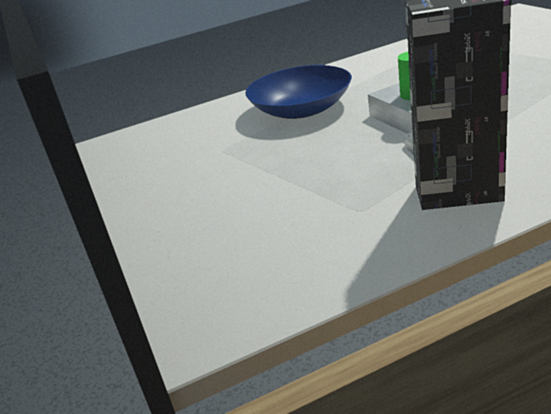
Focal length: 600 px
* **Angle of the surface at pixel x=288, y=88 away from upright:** 50°
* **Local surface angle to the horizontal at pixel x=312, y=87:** 36°
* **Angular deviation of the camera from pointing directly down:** 59°
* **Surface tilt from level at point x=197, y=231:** 0°
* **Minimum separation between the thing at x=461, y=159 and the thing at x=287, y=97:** 26 cm
